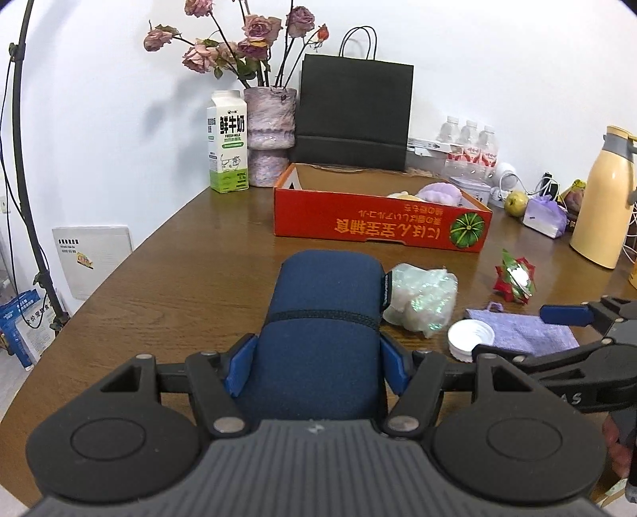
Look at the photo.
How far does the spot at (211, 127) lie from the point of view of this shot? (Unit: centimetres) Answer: ~57.5 centimetres
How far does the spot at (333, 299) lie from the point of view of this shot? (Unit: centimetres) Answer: ~14.9 centimetres
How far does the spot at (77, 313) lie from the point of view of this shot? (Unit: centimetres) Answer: ~23.7 centimetres
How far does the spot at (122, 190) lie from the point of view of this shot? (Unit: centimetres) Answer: ~78.1 centimetres
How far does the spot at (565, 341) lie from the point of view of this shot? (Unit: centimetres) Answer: ~22.9 centimetres
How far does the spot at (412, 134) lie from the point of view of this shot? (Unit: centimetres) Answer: ~72.4 centimetres
